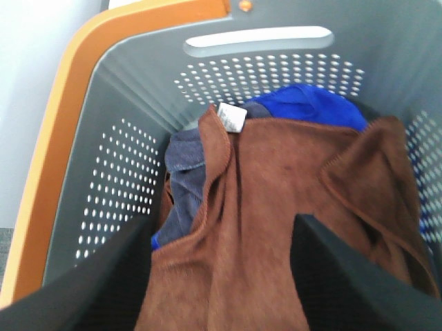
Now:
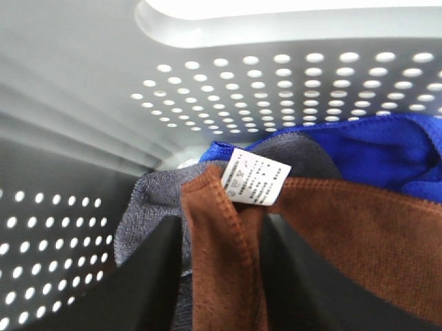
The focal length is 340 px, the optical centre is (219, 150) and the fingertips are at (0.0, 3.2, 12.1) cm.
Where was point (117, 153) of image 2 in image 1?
[163, 117]
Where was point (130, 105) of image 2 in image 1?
[173, 86]
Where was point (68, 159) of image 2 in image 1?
[143, 112]
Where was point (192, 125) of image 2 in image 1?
[200, 100]
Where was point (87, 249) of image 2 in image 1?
[150, 164]
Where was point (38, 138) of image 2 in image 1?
[132, 97]
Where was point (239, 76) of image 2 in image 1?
[220, 69]
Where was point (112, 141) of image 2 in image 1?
[162, 108]
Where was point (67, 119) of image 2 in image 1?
[145, 91]
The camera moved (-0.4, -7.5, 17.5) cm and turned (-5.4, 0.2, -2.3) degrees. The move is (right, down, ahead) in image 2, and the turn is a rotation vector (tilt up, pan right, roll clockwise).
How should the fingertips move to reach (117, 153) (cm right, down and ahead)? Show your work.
Match in image 1: (163, 117)
Lens distortion: small
Without the rotation = (163, 117) rotated by (5.4, -0.2, 2.3) degrees = (163, 82)
Parallax in y = 82 - 153 = -71 px
Pixels from centre = 82 - 150 = -68 px
Depth = (focal length * move down - pixels from centre * move ahead) / parallax = (340 * (-7.5) - (-68) * 17.5) / (-71) = (-2550 - (-1190)) / (-71) = -1360 / (-71) = 19.2 cm
Right of the camera = (x - centre x) * depth / focal length = (117 - 219) * 19.2 / 340 = -5.8 cm
Down from the camera = (y - centre y) * depth / focal length = (153 - 150) * 19.2 / 340 = 0.2 cm
Offset = (right, down, depth) - fingertips = (-5.8, 0.2, 19.2) - (0.0, 3.2, 12.1) = (-5.8, -3.0, 7.1) cm
If I closed now, would that point be between the fingertips? no
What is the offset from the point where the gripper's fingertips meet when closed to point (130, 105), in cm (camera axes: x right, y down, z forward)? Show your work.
Match in image 1: (173, 86)
Lens distortion: small
Without the rotation = (173, 86) rotated by (5.4, -0.2, 2.3) degrees = (174, 50)
Parallax in y = 50 - 105 = -55 px
Pixels from centre = 50 - 150 = -100 px
Depth = (focal length * move down - pixels from centre * move ahead) / parallax = (340 * (-7.5) - (-100) * 17.5) / (-55) = (-2550 - (-1750)) / (-55) = -800 / (-55) = 14.5 cm
Right of the camera = (x - centre x) * depth / focal length = (130 - 219) * 14.5 / 340 = -3.8 cm
Down from the camera = (y - centre y) * depth / focal length = (105 - 150) * 14.5 / 340 = -1.9 cm
Offset = (right, down, depth) - fingertips = (-3.8, -1.9, 14.5) - (0.0, 3.2, 12.1) = (-3.8, -5.1, 2.4) cm
If I closed now, would that point be between the fingertips? no
